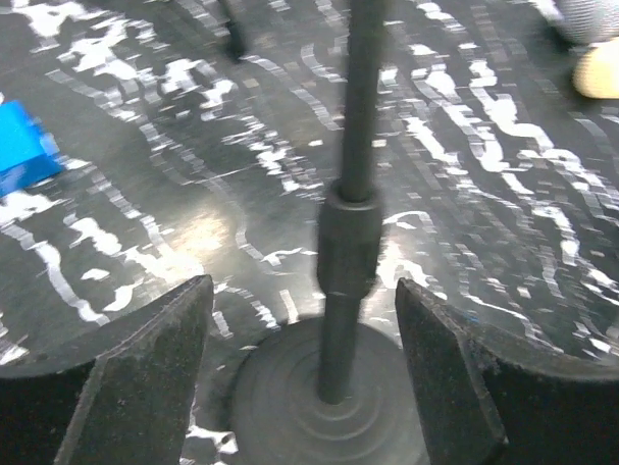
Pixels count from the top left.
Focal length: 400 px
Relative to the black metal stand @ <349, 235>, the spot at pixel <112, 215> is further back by four inches.
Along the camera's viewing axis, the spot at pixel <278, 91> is eleven inches out.
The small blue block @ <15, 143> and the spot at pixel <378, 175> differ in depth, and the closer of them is the small blue block @ <15, 143>.
